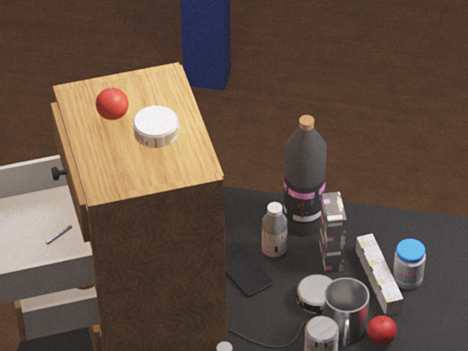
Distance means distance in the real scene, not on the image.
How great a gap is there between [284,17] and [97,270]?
8.067 feet

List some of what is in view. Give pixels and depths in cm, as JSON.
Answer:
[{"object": "bottle", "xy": [304, 178], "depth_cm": 332.9}, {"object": "can", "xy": [312, 293], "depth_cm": 330.1}]

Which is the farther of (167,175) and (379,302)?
(379,302)

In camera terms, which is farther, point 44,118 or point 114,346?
point 44,118

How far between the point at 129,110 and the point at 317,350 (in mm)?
606

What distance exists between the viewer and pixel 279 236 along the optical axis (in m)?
3.356

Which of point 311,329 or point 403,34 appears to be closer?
point 311,329

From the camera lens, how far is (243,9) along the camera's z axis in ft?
17.404

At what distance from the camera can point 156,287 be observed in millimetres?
3040

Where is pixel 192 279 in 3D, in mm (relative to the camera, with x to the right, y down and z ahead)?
(-80, 201, 3054)

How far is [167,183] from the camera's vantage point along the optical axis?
2871 millimetres

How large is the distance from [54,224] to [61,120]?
233 millimetres

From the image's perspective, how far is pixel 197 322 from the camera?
3150 millimetres

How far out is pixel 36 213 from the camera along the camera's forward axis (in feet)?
10.342

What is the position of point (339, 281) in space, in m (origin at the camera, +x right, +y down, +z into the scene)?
(0.216, 0.218, 3.238)

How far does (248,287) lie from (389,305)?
302 mm

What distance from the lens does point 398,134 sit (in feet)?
16.015

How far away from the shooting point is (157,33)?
5.224 metres
